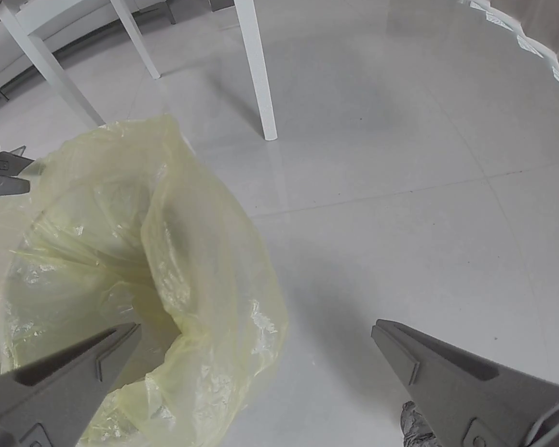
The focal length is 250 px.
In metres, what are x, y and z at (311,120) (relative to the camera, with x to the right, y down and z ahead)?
(0.070, -0.215, 0.505)

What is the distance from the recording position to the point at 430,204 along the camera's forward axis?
1.318ft

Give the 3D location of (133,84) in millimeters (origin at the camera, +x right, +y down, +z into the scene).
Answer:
(-479, -459, 672)

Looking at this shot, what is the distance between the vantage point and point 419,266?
0.364m

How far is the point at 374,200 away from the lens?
1.365 feet

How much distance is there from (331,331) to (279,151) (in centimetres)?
33.1

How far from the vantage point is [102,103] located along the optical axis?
2.146ft

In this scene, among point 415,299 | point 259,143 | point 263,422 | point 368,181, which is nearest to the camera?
point 263,422

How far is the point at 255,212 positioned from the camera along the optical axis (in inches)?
16.98

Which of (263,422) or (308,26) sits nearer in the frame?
(263,422)

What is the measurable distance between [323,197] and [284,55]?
478mm

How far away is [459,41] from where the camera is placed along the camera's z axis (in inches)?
24.01

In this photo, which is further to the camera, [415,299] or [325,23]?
[325,23]

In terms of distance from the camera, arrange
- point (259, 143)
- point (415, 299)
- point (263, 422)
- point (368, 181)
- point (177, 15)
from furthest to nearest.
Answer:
point (177, 15) → point (259, 143) → point (368, 181) → point (415, 299) → point (263, 422)

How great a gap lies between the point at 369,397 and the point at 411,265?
0.197 meters

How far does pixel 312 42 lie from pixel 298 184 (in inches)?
20.47

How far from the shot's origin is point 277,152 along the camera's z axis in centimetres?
47.9

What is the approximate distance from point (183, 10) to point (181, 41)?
0.408 meters

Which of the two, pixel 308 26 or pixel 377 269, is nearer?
pixel 377 269

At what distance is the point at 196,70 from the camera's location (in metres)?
0.645

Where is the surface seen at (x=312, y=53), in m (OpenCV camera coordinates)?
(0.103, -0.475, 0.616)

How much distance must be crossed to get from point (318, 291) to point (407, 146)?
0.328 meters

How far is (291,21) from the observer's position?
0.720 metres
